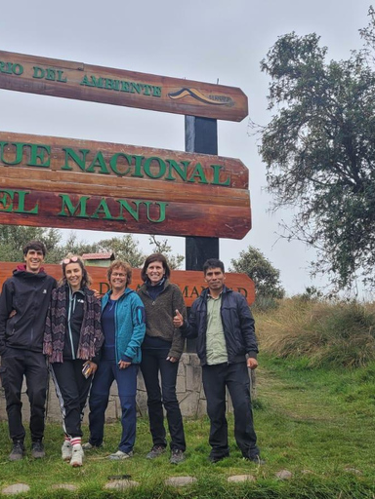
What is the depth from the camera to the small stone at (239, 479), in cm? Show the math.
Opposite edges: (226, 480), (255, 478)
Real size parallel to the image plane: about 19.1 cm
Size in the image = sqrt((255 - 226)^2 + (480 - 478)^2) = 29 px
Focal length: about 590 px
Distance from the camera = focal length * real size / size in the image = 590 * 19.1 / 29 = 388.6 cm
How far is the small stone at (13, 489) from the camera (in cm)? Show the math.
Opposite edges: (0, 492), (29, 486)
Real size parallel to the image plane: about 18.7 cm
Size in the image = sqrt((29 - 0)^2 + (492 - 486)^2) = 30 px
Distance from the camera = focal length * real size / size in the image = 590 * 18.7 / 30 = 367.8 cm
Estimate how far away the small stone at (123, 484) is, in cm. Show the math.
Opposite edges: (104, 485), (138, 485)
Real size parallel to the image plane: about 21.6 cm
Size in the image = 138 - 104 = 34 px
Distance from the camera = focal length * real size / size in the image = 590 * 21.6 / 34 = 374.8 cm
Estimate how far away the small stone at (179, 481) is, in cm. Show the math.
Opposite edges: (165, 482), (196, 480)
Real size parallel to the image plane: about 20.9 cm
Size in the image = sqrt((196 - 165)^2 + (482 - 480)^2) = 31 px
Distance from the camera = focal length * real size / size in the image = 590 * 20.9 / 31 = 397.8 cm
